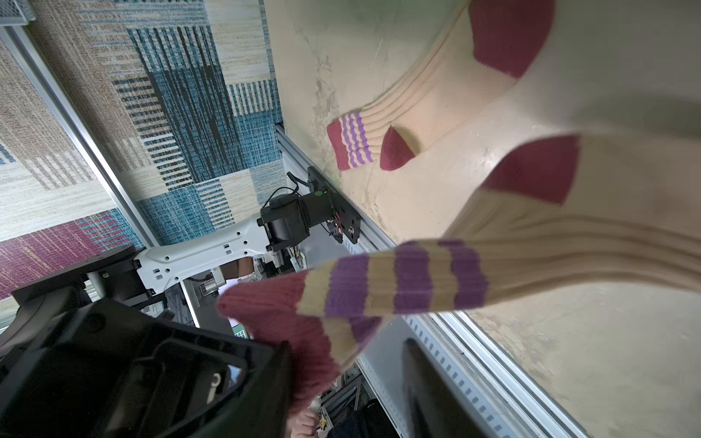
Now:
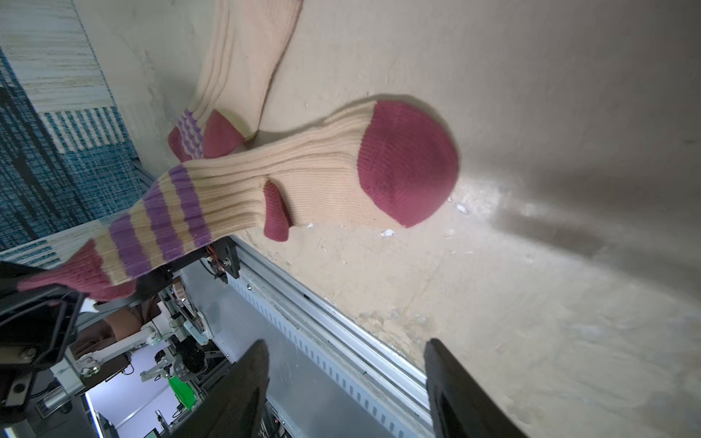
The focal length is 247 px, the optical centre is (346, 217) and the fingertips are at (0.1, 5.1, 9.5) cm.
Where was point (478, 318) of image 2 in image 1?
[607, 357]
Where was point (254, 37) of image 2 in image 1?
[458, 93]
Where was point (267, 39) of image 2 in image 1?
[472, 100]
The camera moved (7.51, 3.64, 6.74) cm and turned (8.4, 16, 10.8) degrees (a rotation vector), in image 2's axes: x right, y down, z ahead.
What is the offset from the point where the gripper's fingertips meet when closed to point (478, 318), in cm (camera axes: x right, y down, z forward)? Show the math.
In image 1: (607, 357)
Lens distortion: small
Corrected for the turn = (607, 357) rotated by (-8.4, -16, -10.8) degrees = (524, 331)
Disparity in x = 524 - 478 = 46 px
Pixels from centre = 524 - 346 = 178 px
Depth = (focal length * move right - pixels from centre * move ahead) / disparity = (247 * 7.51 - 178 * 6.74) / 46 = (1854.97 - 1199.72) / 46 = 655.25 / 46 = 14.2 cm
Right of the camera: about 7.6 cm
Down from the camera: about 5.4 cm
From the fingertips = (right, down, depth) - fingertips = (7.6, 5.4, 14.2) - (0.1, 5.1, 9.5) = (7.5, 0.3, 4.7) cm
Between the fingers? no
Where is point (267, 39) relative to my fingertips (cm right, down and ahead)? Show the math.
In image 1: (472, 100)
Lens distortion: small
Corrected for the turn = (472, 100) rotated by (-8.4, -16, -10.8) degrees = (373, 137)
Disparity in x = 373 - 267 = 106 px
Pixels from centre = 373 - 346 = 27 px
Depth = (focal length * move right - pixels from centre * move ahead) / disparity = (247 * 7.51 - 27 * 6.74) / 106 = (1854.97 - 181.98) / 106 = 1672.99 / 106 = 15.8 cm
Right of the camera: about -5.1 cm
Down from the camera: about -10.6 cm
From the fingertips = (right, down, depth) - fingertips = (-5.1, -10.6, 15.8) - (0.1, 5.1, 9.5) = (-5.2, -15.7, 6.3) cm
Between the fingers? no
